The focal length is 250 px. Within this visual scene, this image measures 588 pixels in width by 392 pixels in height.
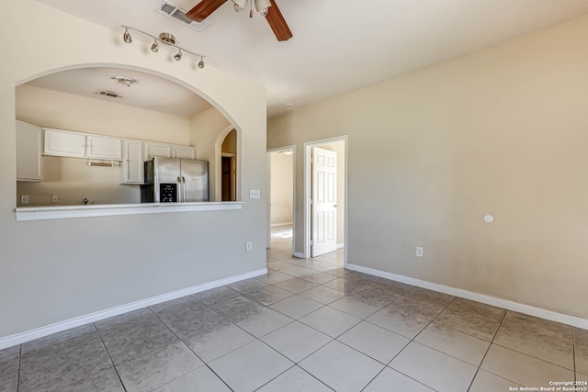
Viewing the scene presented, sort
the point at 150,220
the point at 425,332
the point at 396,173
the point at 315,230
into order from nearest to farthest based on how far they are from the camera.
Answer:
1. the point at 425,332
2. the point at 150,220
3. the point at 396,173
4. the point at 315,230

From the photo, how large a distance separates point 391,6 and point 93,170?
4.68 metres

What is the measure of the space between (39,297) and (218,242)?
5.27 feet

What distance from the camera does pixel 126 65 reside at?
2.44m

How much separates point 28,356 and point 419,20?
4.03m

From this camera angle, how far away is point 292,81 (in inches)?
134

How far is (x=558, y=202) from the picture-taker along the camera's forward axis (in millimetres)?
2295

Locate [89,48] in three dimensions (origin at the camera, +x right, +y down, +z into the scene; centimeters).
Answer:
(-182, -132, 224)

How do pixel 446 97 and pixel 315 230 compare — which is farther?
pixel 315 230

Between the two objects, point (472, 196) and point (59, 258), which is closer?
point (59, 258)

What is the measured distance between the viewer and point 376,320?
230 centimetres

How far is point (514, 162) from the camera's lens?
8.20 ft

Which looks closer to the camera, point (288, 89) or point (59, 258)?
point (59, 258)

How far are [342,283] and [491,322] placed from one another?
1.54m

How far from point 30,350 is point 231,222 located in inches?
78.4

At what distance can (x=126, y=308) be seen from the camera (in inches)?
97.5

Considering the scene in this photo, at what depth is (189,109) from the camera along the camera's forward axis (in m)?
4.62

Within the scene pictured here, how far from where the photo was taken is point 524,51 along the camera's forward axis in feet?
7.98

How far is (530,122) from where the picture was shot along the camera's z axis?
2408 mm

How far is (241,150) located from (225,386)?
8.43ft

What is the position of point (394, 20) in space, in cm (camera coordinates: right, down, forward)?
(88, -153, 219)

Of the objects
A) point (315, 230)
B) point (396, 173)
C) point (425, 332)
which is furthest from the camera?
point (315, 230)

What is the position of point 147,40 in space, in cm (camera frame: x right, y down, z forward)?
(-146, -154, 250)
